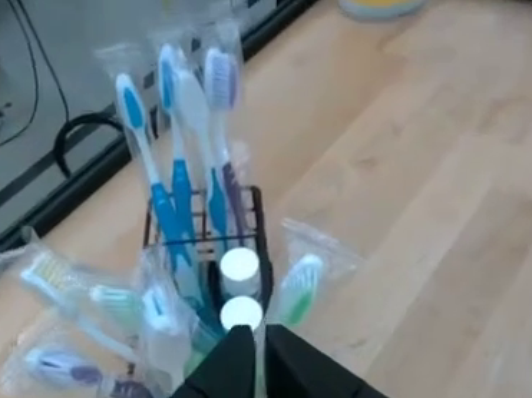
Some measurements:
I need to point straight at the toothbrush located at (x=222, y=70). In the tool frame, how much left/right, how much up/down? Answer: The gripper should go 0.5cm to the left and 6.5cm up.
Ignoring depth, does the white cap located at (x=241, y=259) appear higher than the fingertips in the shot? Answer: Yes.
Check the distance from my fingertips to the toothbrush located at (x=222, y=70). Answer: Something like 16.3cm.
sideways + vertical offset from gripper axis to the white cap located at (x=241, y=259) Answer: The in-plane displacement from the gripper axis to the white cap located at (x=241, y=259) amounts to 0.6cm to the right and 3.5cm down.
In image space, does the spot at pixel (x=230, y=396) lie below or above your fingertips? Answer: The spot at pixel (x=230, y=396) appears below the fingertips in the 2D image.
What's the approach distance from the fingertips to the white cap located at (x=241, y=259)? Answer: About 15.1cm.
